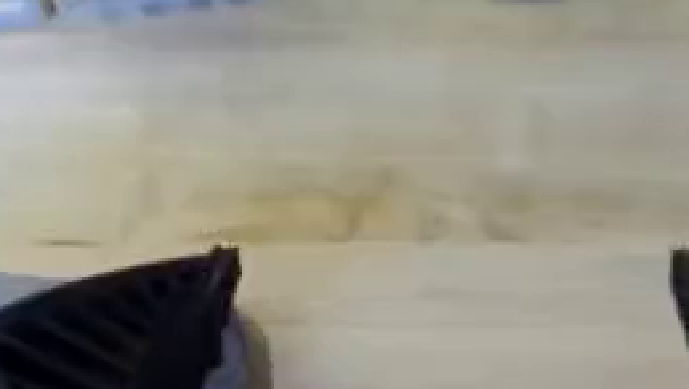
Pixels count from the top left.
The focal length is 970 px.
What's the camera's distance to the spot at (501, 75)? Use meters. roughly 0.53 m
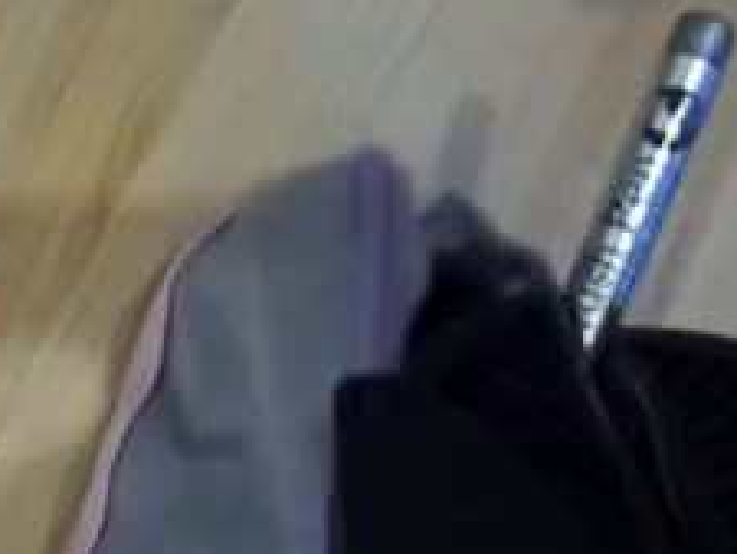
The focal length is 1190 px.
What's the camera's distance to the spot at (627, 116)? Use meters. roughly 0.32 m
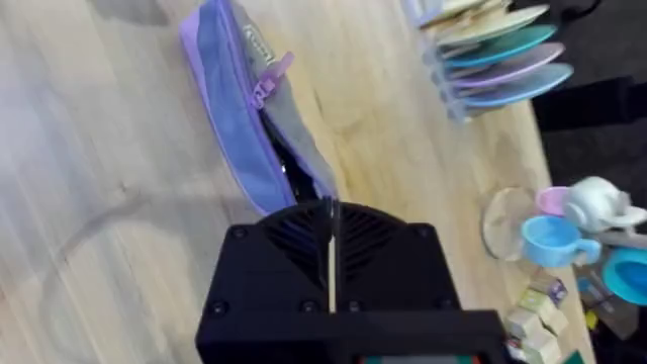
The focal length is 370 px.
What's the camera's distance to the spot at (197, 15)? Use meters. roughly 0.34 m
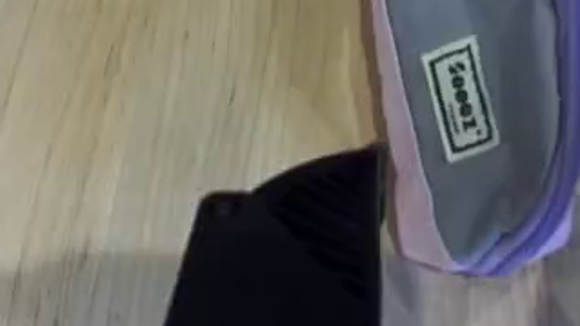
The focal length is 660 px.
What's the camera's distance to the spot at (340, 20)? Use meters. roughly 0.28 m
